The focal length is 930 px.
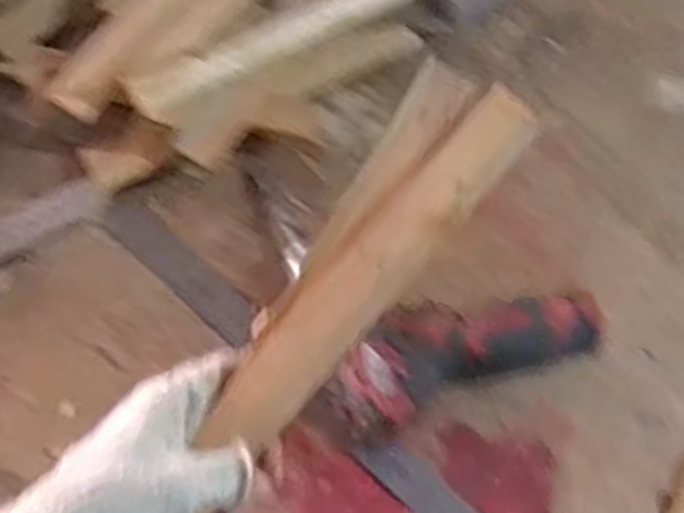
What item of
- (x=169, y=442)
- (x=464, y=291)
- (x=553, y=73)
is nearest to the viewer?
(x=169, y=442)

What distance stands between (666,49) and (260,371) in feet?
1.538

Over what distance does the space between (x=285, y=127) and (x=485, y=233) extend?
0.567ft

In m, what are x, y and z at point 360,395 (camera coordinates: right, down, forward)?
(0.012, 0.090, 0.597)

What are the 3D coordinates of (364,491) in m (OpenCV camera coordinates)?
(0.015, 0.161, 0.638)

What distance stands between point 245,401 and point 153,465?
0.060 metres

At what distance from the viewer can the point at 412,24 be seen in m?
0.743

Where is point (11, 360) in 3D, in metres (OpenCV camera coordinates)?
(-0.234, 0.074, 0.664)

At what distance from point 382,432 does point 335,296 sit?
6.08 inches

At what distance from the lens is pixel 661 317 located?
68.9 centimetres

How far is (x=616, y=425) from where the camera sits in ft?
2.143

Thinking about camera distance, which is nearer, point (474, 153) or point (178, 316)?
point (474, 153)

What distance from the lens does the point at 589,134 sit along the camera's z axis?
735mm

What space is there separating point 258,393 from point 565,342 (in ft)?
0.806

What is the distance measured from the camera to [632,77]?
74.9 centimetres

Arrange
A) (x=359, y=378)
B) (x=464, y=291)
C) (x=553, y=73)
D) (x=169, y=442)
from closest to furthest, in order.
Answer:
(x=169, y=442) → (x=359, y=378) → (x=464, y=291) → (x=553, y=73)

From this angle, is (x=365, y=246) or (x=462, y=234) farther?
(x=462, y=234)

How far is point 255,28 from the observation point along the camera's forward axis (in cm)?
70.1

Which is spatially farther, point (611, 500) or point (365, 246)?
point (611, 500)

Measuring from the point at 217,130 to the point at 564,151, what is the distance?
0.271m

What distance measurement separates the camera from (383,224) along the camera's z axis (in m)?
0.491

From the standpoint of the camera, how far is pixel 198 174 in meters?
0.706

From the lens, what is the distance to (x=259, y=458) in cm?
48.8
